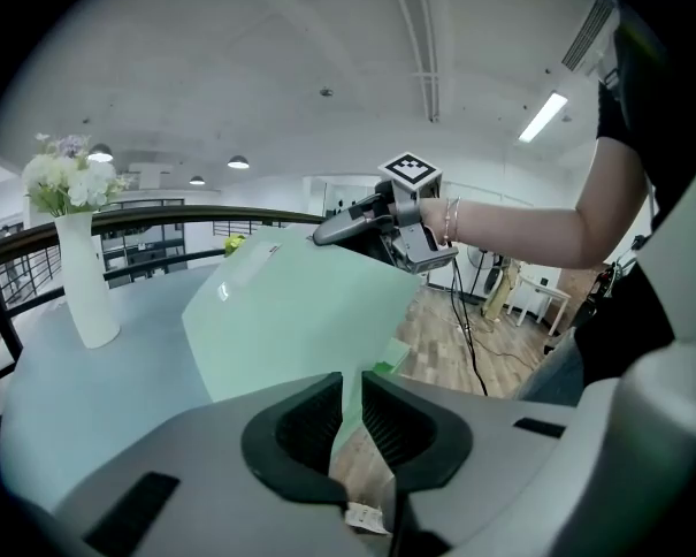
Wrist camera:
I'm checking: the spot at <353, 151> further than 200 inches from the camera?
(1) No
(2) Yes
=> 1
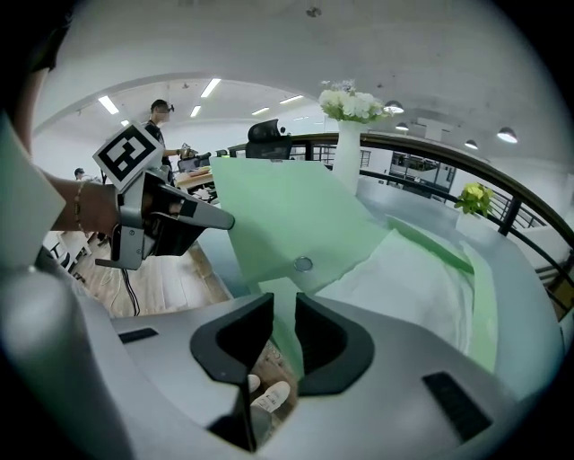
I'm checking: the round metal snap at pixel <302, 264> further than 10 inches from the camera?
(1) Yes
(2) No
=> 2
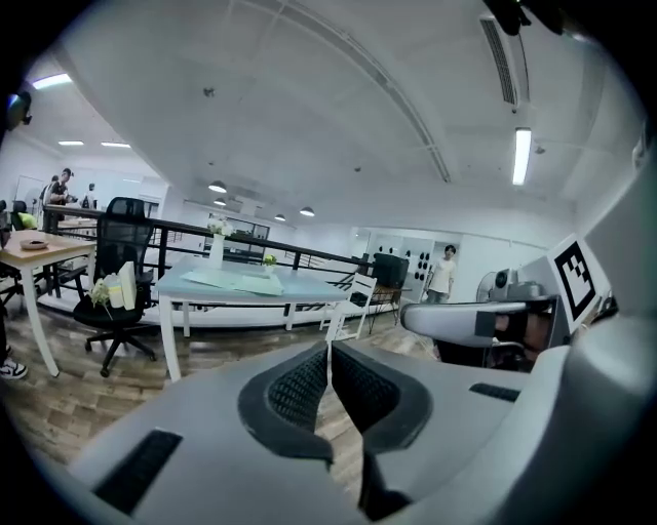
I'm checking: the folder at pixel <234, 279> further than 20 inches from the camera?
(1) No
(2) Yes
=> 2
